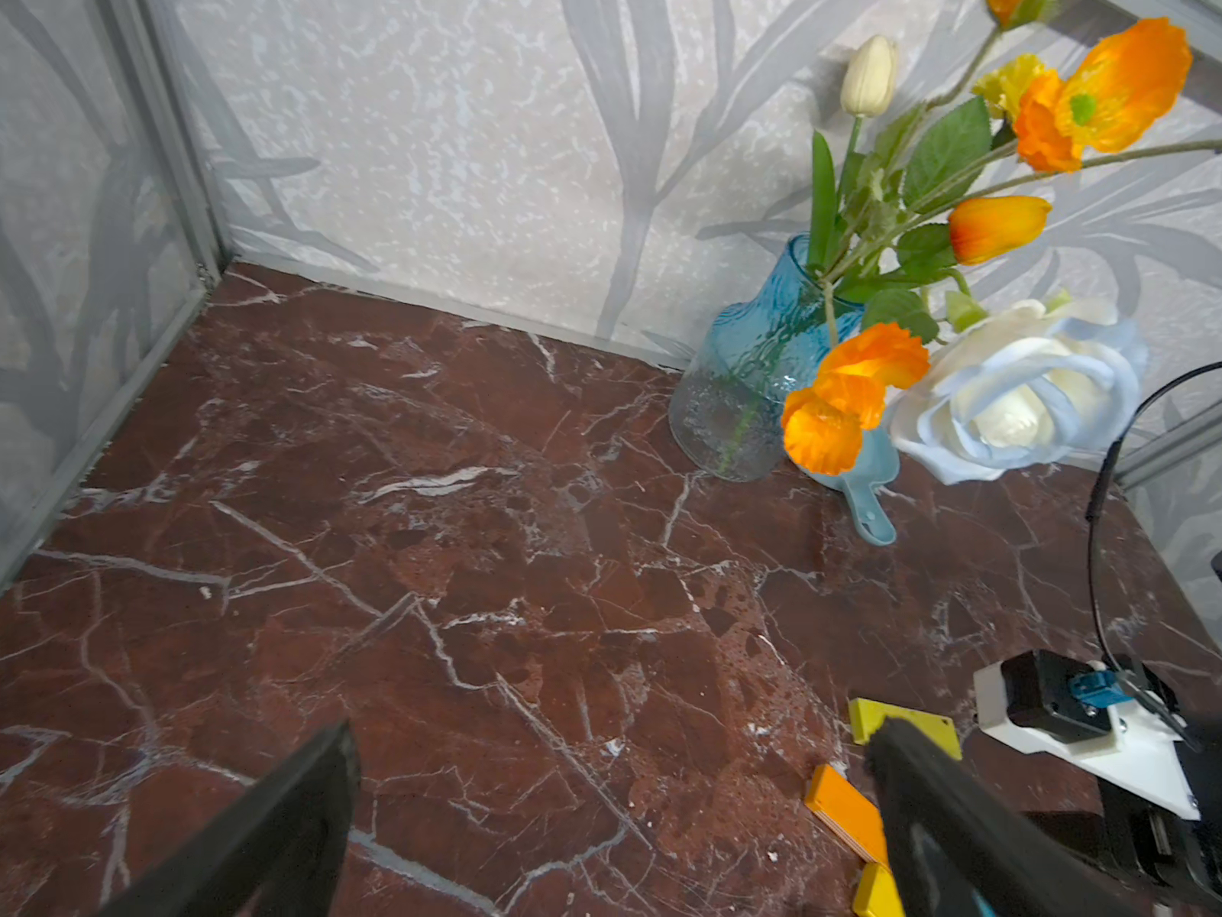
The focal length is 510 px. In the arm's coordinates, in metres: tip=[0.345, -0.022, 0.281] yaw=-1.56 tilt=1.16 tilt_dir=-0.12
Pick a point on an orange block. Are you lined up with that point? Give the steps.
Orange block: pixel (834, 797)
Spot straight below the gripper: (481, 845)
Offset right in the picture ≈ 0.239 m
Offset up in the picture ≈ 0.028 m
Picture right, in the arm's axes = (cos(yaw), sin(yaw)) = (cos(-1.56), sin(-1.56)) = (0.011, -1.000)
Picture up, in the arm's axes = (-sin(yaw), cos(yaw)) = (1.000, 0.011)
Move = offset right · picture right + offset up · picture up = 0.239 · (0.011, -1.000) + 0.028 · (1.000, 0.011) = (0.031, -0.239) m
Goal = tip + move = (0.345, -0.022) + (0.031, -0.239) = (0.376, -0.261) m
Distance to move = √(0.031² + (-0.239)²) = 0.241 m
Lined up (within 0.02 m)? 0.241 ≥ 0.02, so no
